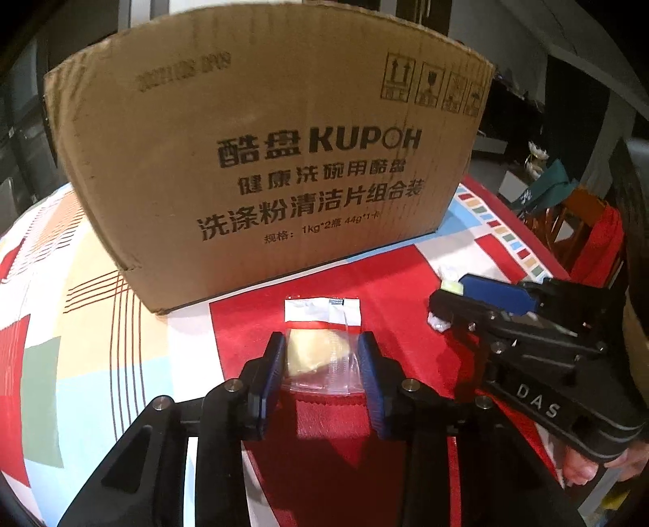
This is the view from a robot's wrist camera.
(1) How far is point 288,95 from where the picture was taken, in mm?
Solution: About 75 mm from the camera.
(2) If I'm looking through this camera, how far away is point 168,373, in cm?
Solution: Depth: 11.4 cm.
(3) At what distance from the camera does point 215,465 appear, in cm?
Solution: It's 4.2 cm away.
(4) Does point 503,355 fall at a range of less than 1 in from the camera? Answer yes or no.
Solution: no
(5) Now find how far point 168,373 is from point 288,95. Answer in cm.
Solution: Approximately 14.8 cm.
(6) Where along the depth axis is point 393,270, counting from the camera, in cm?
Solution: 17.2 cm, roughly.
